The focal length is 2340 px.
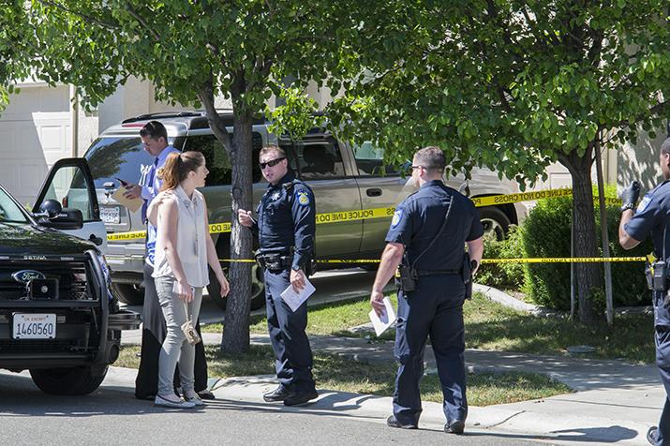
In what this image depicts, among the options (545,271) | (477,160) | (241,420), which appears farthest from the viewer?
(545,271)

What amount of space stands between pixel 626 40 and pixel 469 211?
4.39 meters

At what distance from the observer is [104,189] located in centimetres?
2534

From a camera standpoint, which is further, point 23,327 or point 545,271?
point 545,271

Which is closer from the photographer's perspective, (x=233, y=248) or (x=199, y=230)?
(x=199, y=230)

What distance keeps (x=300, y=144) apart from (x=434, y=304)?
483 inches

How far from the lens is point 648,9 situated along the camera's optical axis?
64.0 ft

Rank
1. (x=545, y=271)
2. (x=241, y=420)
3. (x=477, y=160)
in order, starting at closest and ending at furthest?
(x=241, y=420), (x=477, y=160), (x=545, y=271)

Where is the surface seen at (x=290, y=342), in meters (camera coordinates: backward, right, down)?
(-17.11, -0.33, 0.87)

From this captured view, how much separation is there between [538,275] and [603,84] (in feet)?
19.8

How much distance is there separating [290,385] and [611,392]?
7.87 ft

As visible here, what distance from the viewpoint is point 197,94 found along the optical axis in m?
21.2

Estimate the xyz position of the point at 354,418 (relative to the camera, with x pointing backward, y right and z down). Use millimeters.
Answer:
(-16469, 138, 1374)

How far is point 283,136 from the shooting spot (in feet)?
87.9

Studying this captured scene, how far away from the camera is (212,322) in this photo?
25.9m

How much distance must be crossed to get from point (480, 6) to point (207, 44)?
8.00 ft

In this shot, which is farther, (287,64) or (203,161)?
(287,64)

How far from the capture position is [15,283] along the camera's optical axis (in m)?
16.1

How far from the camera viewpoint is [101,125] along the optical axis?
38969 millimetres

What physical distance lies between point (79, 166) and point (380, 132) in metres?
2.71

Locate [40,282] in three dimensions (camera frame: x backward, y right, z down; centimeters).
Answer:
(-1636, -206, 42)

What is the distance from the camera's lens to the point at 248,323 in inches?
832

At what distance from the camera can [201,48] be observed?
62.0 ft
